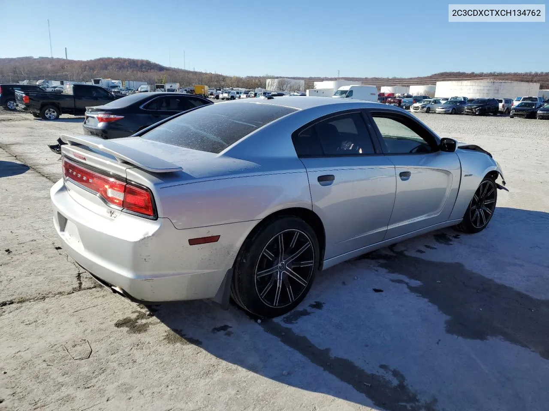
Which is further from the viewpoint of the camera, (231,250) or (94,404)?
(231,250)

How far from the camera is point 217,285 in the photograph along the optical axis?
2658 mm

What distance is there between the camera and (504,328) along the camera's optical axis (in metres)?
2.99

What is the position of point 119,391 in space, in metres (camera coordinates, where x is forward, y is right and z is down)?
(2.24, -0.83, 1.01)

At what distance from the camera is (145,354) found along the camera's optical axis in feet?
8.39

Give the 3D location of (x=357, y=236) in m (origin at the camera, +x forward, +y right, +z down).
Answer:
(3.49, 0.69, 0.26)

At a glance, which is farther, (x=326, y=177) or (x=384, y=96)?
(x=384, y=96)

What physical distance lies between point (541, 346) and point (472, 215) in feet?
7.59

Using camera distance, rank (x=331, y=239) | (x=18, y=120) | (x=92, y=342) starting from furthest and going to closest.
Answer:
(x=18, y=120)
(x=331, y=239)
(x=92, y=342)

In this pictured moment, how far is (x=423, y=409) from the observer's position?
2.19 m

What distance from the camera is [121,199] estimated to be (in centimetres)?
250

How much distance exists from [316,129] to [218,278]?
4.64 feet

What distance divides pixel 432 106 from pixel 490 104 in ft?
15.7

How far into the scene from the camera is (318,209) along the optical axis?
3.05 metres

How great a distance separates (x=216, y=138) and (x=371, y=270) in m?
1.89

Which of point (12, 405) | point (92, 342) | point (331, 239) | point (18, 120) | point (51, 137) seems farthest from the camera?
point (18, 120)

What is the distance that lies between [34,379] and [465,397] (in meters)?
2.39

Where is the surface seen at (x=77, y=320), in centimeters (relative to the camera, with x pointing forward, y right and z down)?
(288, -137, 80)

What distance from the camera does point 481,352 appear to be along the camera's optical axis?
106 inches

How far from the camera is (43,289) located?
3271mm

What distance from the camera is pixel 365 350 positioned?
8.73 feet

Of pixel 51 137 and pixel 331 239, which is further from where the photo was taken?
pixel 51 137

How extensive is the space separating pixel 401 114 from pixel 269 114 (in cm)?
145
